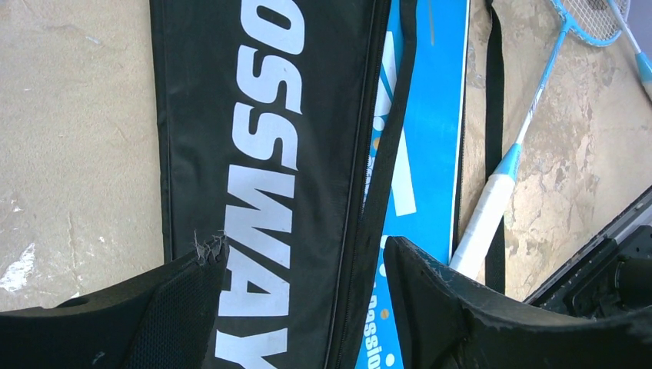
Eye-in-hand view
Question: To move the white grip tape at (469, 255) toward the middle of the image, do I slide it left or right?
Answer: left

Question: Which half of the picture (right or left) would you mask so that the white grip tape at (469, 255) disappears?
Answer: right

